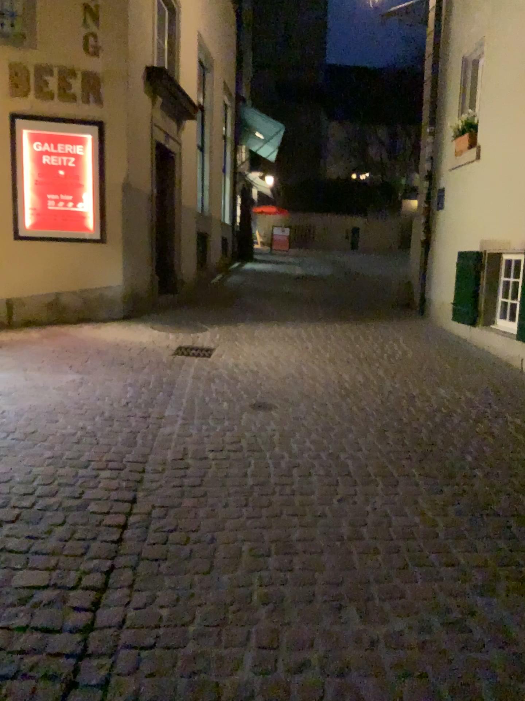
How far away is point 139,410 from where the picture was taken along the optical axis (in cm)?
385

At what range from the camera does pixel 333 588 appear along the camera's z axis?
6.77ft

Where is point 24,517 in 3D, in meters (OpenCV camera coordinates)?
(-0.99, 0.73, 2.44)

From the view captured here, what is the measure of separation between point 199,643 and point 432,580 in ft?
2.86

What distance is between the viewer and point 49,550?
7.33 feet

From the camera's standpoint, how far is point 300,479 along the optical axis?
2.95 meters

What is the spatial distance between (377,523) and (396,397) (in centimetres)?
192

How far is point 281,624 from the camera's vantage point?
1881 millimetres

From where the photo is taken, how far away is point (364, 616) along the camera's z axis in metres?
1.92

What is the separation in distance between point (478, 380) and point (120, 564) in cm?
359

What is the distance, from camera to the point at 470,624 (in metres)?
1.90

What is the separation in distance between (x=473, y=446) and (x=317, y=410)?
1.04 metres

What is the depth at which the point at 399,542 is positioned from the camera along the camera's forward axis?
93.4 inches

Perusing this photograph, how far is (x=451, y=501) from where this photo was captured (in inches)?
108

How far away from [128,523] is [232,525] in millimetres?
441

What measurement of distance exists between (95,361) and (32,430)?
1.60 meters

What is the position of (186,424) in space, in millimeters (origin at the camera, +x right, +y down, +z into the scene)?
(-473, 511, 3658)

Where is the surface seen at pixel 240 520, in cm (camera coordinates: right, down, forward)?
(-9, 77, 254)
